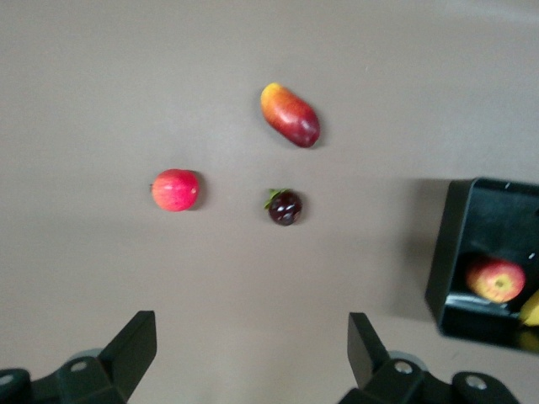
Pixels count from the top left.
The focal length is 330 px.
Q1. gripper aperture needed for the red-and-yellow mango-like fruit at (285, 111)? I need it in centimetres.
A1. 6

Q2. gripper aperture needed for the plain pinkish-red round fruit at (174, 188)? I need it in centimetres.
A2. 8

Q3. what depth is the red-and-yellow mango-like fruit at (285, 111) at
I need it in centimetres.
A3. 51

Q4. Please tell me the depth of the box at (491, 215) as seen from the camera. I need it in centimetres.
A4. 54

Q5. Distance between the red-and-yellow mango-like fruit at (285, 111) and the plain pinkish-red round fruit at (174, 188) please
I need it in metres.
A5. 0.22

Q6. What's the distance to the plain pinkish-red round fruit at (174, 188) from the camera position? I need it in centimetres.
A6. 55

